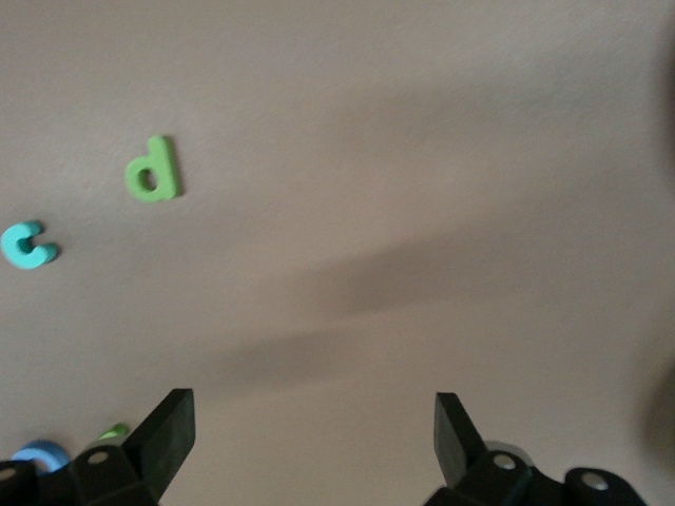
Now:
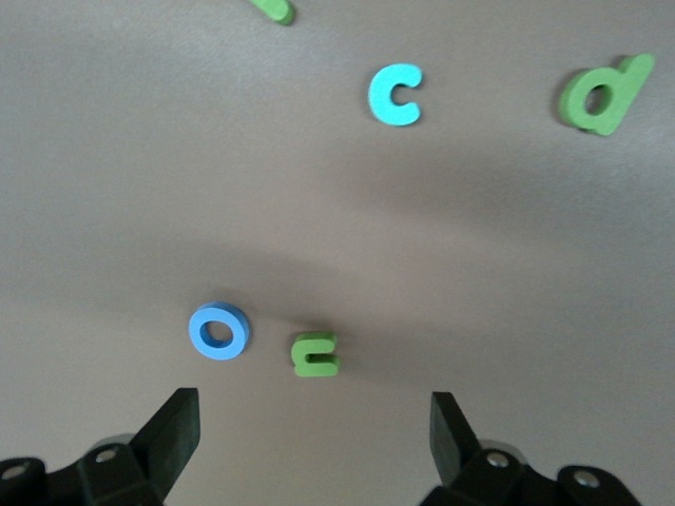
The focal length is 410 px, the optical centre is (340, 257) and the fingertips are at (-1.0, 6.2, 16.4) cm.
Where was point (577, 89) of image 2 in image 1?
[128, 180]
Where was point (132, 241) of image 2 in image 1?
out of view
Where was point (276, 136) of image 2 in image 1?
out of view
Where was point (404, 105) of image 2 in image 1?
[32, 252]
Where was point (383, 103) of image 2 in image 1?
[16, 256]
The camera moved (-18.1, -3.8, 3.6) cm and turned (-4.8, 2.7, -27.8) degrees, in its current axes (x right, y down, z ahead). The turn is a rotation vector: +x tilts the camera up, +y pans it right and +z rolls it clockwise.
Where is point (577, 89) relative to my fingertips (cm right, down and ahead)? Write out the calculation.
In image 1: (128, 180)
Lens distortion: small
Corrected for the turn = (128, 180) rotated by (4.8, -2.7, 27.8) degrees = (170, 42)
Disparity in x = 170 - 577 = -407 px
Pixels from centre = 170 - 340 = -170 px
Depth = (focal length × move right - pixels from centre × move ahead) / disparity = (410 × (-18.1) - (-170) × 3.6) / (-407) = (-7421 - (-612)) / (-407) = -6809 / (-407) = 16.7 cm
Right of the camera ≈ 9.8 cm
Down from the camera ≈ -6.9 cm
Offset = (right, down, depth) - fingertips = (9.8, -6.9, 16.7) - (-1.0, 6.2, 16.4) = (10.8, -13.1, 0.3) cm
Between the fingers? no
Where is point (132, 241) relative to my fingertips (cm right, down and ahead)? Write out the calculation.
In image 1: out of view, so can't triangulate
Estimated depth ≈ 21.6 cm
Right of the camera = (x - centre x) × depth / focal length = (132 - 340) × 21.6 / 410 = -11.0 cm
Down from the camera = (y - centre y) × depth / focal length = (241 - 257) × 21.6 / 410 = -0.8 cm
Offset = (right, down, depth) - fingertips = (-11.0, -0.8, 21.6) - (-1.0, 6.2, 16.4) = (-10.0, -7.0, 5.2) cm
Between the fingers? no
